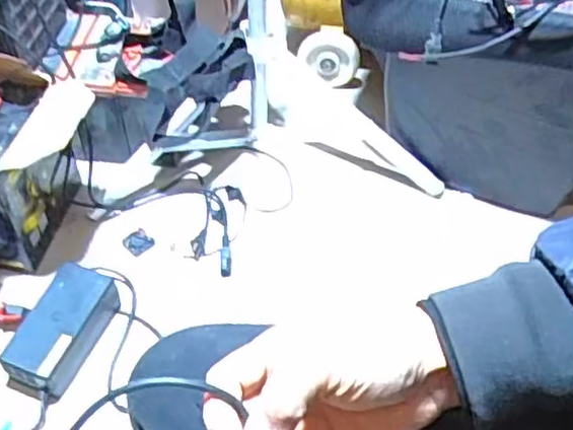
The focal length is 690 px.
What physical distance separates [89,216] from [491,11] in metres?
0.64

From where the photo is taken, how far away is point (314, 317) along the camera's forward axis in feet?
3.41

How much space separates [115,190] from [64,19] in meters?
0.29

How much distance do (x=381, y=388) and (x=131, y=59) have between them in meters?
0.81

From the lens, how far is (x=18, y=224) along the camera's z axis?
925 millimetres

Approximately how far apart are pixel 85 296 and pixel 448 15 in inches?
23.33

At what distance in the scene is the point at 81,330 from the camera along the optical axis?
2.844 feet

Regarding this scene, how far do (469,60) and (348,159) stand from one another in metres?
0.34

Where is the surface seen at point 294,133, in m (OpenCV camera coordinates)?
(0.014, -0.139, 1.177)

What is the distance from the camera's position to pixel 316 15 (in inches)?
45.70

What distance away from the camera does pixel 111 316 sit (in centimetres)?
94.8

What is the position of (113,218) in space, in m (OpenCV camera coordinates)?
(-0.264, 0.005, 1.048)

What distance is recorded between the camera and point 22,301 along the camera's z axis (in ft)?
3.28

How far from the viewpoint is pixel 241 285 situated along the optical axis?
1.01 metres

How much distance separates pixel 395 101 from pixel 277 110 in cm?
26.5

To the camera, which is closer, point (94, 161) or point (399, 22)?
point (399, 22)

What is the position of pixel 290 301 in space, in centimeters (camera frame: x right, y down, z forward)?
(0.6, 12.9, 102.9)

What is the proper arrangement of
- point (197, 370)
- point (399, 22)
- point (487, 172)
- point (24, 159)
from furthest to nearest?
point (487, 172)
point (399, 22)
point (24, 159)
point (197, 370)

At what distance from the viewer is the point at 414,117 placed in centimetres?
102.2

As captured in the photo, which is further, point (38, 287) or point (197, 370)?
point (38, 287)

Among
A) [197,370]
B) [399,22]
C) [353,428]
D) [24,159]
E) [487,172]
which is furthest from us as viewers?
[487,172]

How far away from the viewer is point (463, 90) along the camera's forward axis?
933 millimetres

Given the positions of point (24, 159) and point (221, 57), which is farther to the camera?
point (221, 57)
